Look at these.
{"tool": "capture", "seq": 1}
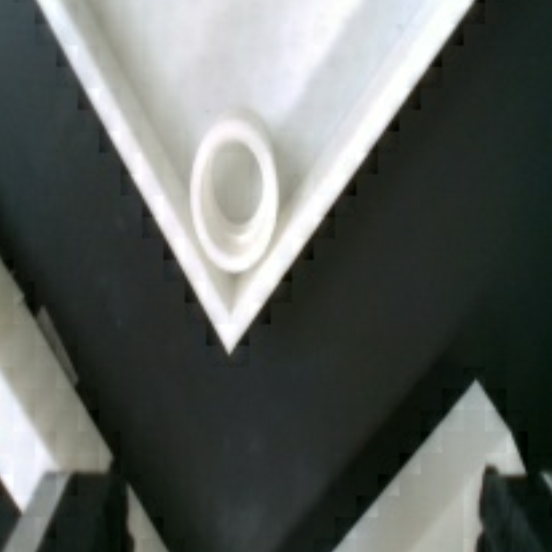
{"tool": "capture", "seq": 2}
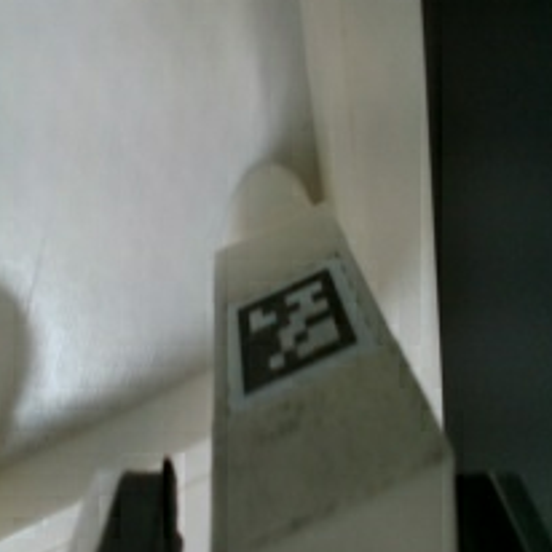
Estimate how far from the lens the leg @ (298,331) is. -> 8.3 cm.
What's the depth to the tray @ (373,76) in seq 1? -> 17.9 cm.
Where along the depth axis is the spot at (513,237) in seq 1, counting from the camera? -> 19.4 cm.
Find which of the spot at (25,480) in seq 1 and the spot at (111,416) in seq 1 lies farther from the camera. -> The spot at (111,416) in seq 1.
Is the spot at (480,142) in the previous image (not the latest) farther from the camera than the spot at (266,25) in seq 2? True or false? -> True.
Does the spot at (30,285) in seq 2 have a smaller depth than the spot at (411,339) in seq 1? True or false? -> True.
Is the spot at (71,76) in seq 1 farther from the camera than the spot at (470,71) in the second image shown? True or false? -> True.
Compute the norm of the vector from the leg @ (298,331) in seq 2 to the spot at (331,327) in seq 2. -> 0.6 cm.
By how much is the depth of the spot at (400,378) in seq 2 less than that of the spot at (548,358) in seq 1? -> 13.6 cm.
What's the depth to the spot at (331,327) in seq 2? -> 8.1 cm.
